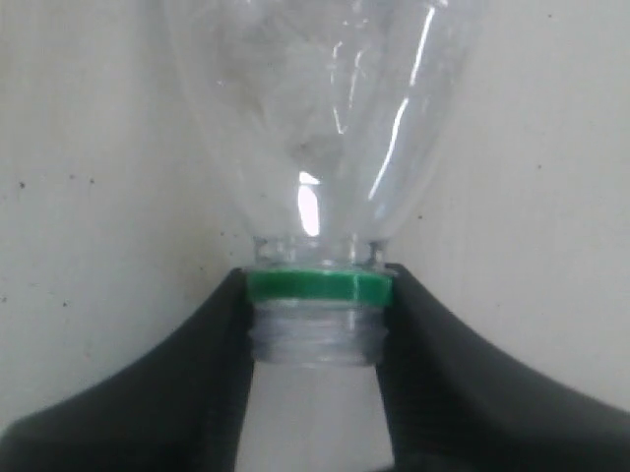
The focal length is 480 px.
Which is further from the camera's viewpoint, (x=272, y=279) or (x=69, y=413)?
(x=272, y=279)

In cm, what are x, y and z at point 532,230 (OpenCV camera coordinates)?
(6.3, 0.5, 14.1)

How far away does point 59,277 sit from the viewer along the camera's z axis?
0.125 metres

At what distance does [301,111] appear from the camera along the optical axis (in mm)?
126

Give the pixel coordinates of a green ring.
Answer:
(317,285)

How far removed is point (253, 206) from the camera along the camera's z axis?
129 millimetres

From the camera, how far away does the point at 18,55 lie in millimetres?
129

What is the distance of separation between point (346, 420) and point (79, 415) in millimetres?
83

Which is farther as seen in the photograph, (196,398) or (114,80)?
(114,80)

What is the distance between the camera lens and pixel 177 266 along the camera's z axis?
129mm

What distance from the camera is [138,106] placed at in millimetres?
131

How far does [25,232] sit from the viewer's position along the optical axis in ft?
0.411

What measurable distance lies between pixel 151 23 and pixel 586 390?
15.9cm

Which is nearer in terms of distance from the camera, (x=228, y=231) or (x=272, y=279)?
(x=272, y=279)

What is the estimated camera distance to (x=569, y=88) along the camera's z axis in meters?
0.146

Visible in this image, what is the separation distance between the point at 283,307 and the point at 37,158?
78mm

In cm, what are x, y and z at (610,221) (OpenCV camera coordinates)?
(8.8, 0.2, 14.4)

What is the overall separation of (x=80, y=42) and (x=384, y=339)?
11.0 cm
